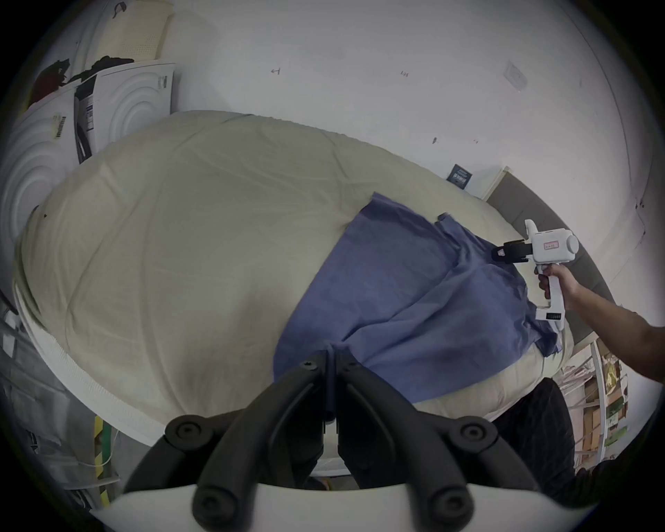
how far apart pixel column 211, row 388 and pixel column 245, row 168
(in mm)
368 mm.
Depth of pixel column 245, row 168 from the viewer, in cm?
33.2 cm.
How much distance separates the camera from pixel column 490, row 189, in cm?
105.9 cm.
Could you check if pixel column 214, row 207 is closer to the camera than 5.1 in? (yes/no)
No.
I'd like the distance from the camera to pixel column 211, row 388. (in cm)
12.1 cm.
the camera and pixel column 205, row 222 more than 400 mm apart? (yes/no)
No.
